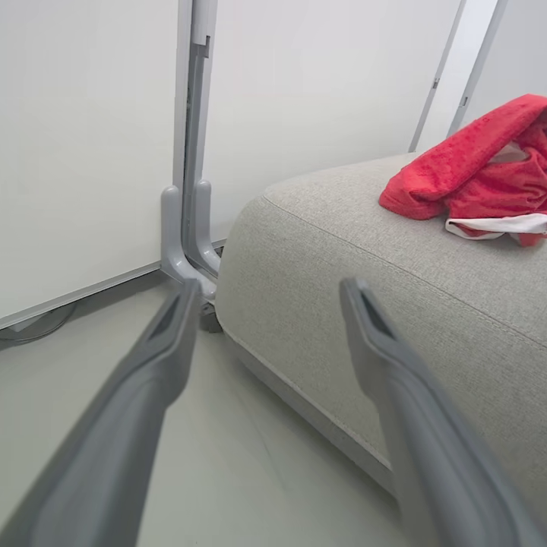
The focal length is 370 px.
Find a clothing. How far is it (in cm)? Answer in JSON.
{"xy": [494, 166], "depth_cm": 39.3}
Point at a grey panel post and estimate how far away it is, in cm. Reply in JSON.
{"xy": [191, 152], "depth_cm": 71.8}
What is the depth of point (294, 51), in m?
0.784
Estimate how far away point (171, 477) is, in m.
0.492
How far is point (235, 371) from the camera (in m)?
0.667
